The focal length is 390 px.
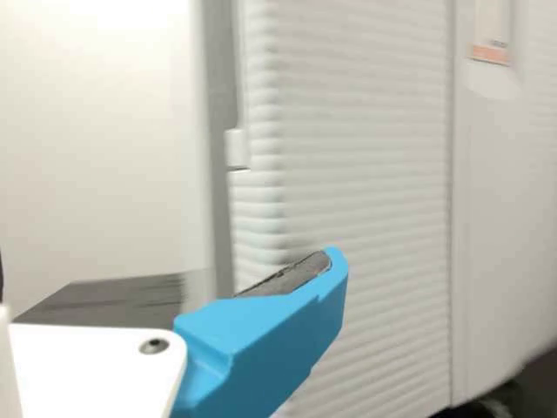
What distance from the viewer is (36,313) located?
0.64 metres
